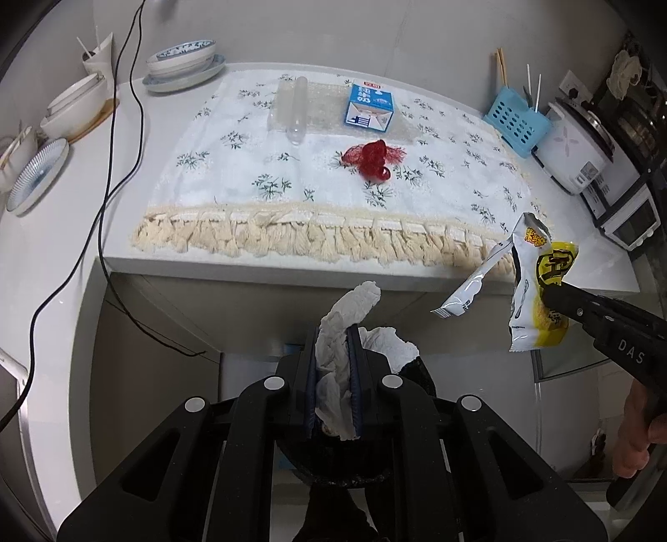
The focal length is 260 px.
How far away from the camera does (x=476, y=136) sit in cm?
42.8

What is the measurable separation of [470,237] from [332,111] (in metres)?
0.280

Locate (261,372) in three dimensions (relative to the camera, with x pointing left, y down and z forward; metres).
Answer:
(0.267, 0.373, 0.904)

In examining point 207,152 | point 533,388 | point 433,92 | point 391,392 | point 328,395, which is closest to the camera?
point 391,392

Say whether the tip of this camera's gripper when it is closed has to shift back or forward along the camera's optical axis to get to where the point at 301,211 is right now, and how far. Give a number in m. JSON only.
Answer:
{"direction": "forward", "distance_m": 0.110}

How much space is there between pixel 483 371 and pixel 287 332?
1093 mm

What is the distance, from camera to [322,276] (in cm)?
24.1

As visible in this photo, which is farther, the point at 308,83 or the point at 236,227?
the point at 308,83

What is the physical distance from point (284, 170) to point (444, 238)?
0.634 feet

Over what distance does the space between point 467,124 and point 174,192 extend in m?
0.569

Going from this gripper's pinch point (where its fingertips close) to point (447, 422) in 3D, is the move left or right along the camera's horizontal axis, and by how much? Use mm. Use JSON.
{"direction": "right", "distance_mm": 35}

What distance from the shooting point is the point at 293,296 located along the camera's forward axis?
1.124ft

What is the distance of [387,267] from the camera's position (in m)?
0.243

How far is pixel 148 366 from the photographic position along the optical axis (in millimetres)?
339

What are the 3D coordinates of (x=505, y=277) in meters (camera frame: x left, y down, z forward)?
(-0.219, 0.004, 0.269)

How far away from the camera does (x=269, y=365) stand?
923mm

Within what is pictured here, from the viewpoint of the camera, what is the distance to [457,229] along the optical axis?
271mm

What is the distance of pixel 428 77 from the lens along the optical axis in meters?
0.475

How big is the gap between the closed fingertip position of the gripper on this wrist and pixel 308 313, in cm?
27.7

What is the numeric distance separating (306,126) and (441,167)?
0.205 m

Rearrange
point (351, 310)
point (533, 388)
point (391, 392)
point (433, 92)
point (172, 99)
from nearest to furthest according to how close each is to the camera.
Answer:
point (391, 392), point (351, 310), point (172, 99), point (433, 92), point (533, 388)

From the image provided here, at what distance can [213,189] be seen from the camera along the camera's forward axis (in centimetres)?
24.4

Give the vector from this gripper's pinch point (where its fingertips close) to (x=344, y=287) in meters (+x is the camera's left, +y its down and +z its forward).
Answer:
(-0.014, -0.022, 0.131)

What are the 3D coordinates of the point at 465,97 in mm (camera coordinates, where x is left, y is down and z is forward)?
(-368, -485, 508)

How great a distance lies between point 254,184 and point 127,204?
0.526 feet

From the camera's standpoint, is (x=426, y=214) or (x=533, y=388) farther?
(x=533, y=388)
